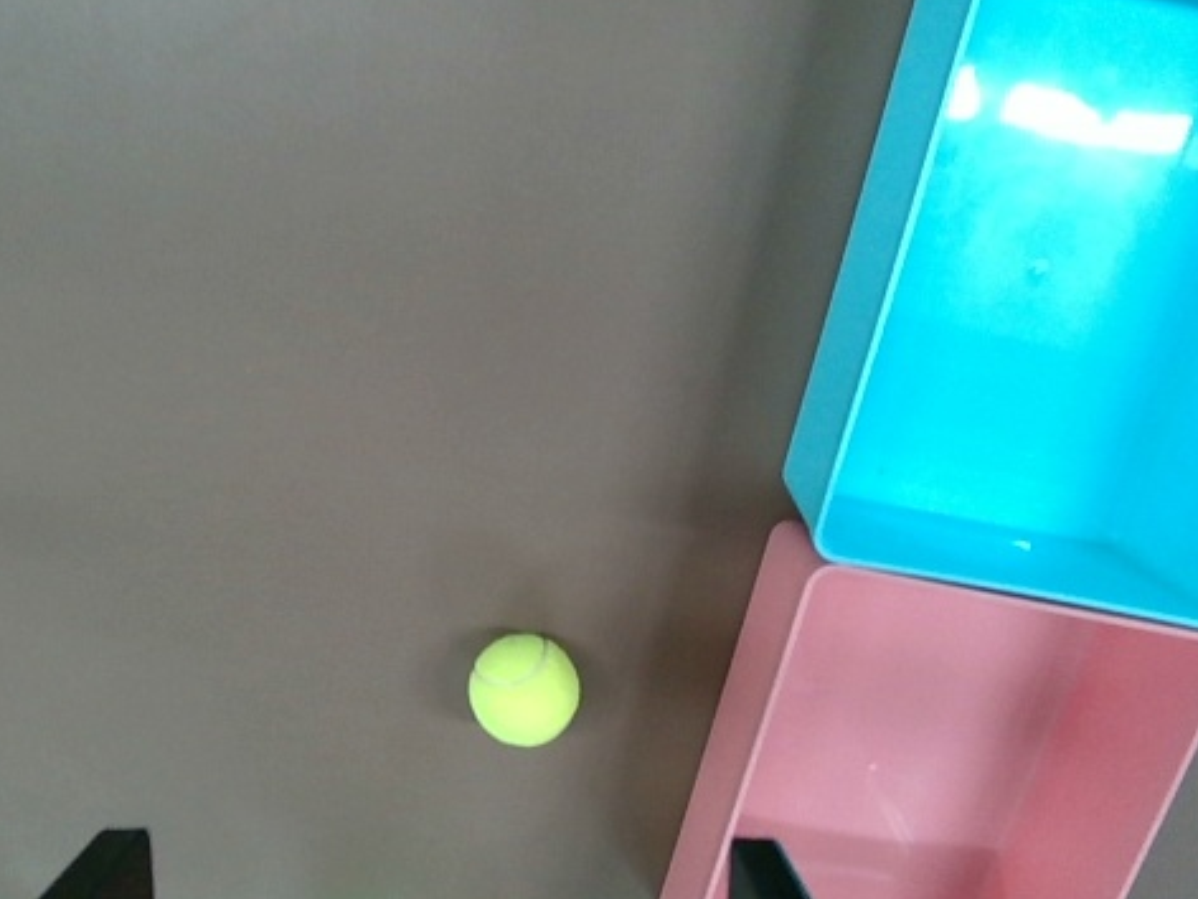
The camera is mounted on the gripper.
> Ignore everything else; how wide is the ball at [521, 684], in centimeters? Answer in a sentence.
The breadth of the ball at [521, 684] is about 6.4 centimeters.
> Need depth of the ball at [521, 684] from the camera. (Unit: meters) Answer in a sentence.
The ball at [521, 684] lies at roughly 0.568 meters from the camera.
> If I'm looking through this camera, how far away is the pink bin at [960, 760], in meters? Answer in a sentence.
The pink bin at [960, 760] sits 0.650 meters from the camera.
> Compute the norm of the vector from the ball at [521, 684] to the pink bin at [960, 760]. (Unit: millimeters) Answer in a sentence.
From the ball at [521, 684] to the pink bin at [960, 760] it is 311 millimeters.
